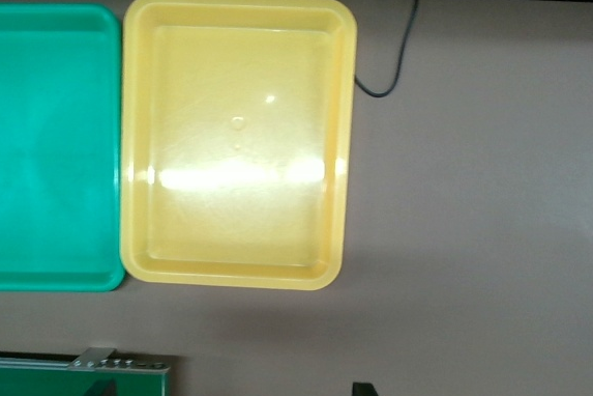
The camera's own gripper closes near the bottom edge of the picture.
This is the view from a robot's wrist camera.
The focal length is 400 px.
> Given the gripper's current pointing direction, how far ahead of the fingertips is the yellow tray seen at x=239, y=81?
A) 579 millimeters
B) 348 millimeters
B
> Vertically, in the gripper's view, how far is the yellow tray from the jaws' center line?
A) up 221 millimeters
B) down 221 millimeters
A
